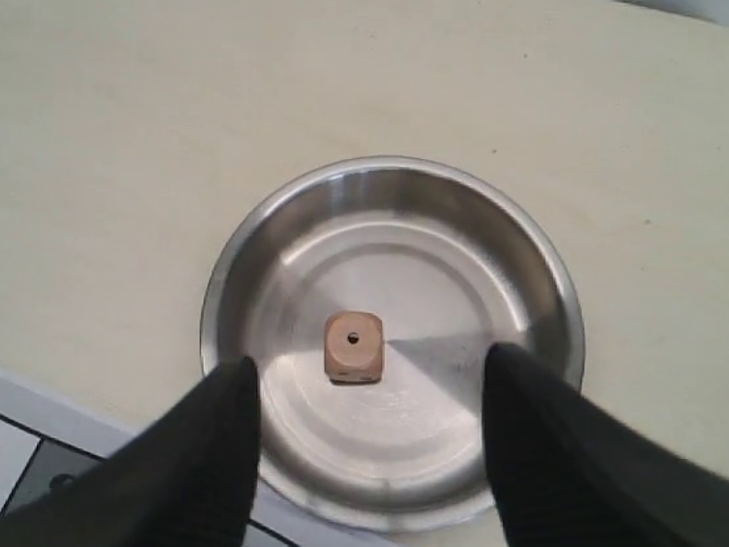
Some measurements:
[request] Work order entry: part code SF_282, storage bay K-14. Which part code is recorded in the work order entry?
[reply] The recorded part code is SF_282.
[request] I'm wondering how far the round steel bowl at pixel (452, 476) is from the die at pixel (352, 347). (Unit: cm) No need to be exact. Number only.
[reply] 8
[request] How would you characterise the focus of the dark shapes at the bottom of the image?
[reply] The dark shapes at the bottom are blurred and out of focus.
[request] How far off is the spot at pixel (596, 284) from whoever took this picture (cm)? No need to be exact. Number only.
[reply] 36
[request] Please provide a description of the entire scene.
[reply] A shallow, round metal dish rests on a pale surface, and a single wooden die lies inside it with one pip facing upward. Two dark, blurred gripper fingers extend into the view from the lower edge. A white edge and some grey and dark areas are visible in the lower left corner.
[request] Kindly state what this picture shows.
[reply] The picture shows a small wooden cube with a pip on its top face, lying in a round metal dish beneath the fingers of a gripper.
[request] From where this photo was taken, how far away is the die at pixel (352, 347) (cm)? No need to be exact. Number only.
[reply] 31
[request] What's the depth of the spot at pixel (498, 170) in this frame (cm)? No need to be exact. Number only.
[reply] 38
